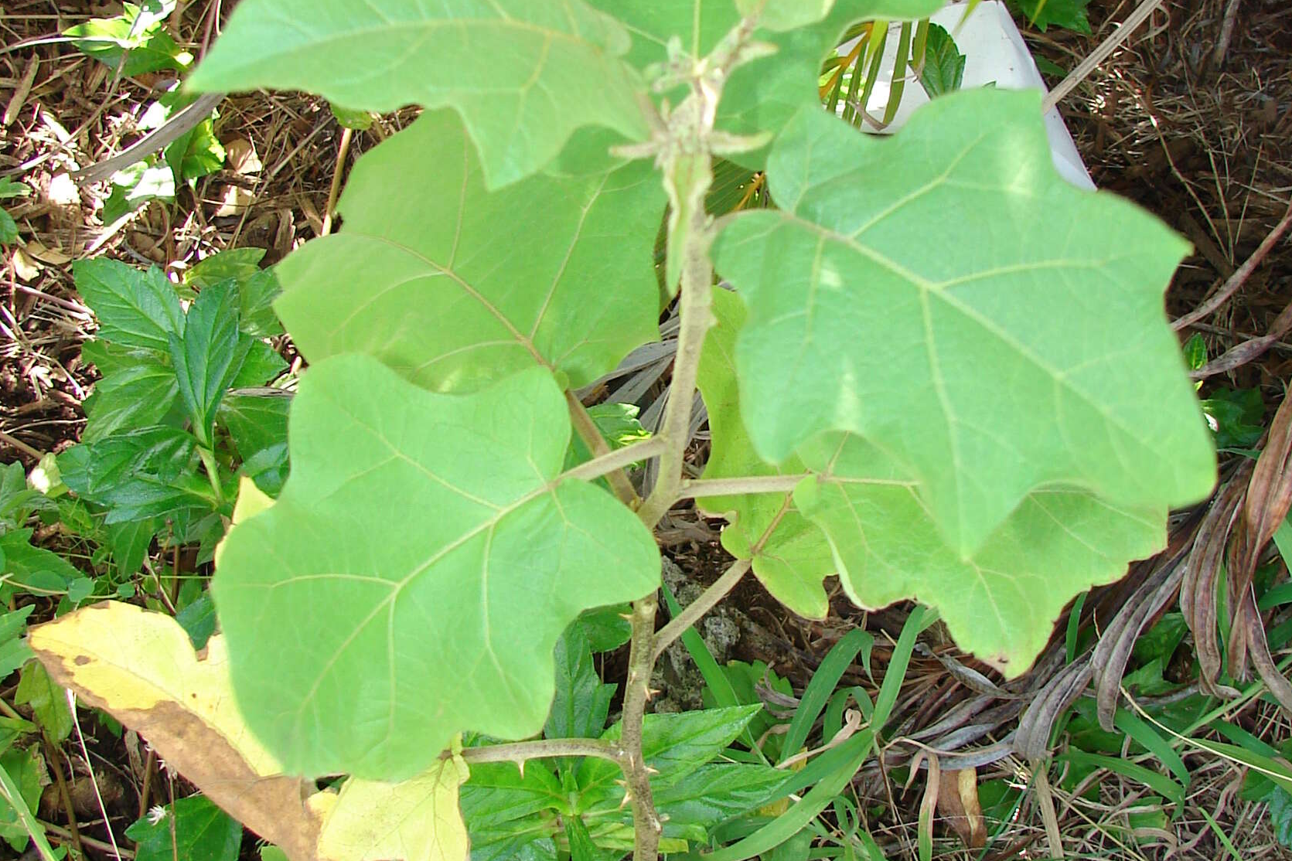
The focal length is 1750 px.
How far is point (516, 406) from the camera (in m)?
0.66
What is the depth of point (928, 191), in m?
0.57
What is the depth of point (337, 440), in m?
0.64
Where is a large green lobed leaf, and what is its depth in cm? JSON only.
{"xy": [966, 325], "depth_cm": 55.4}
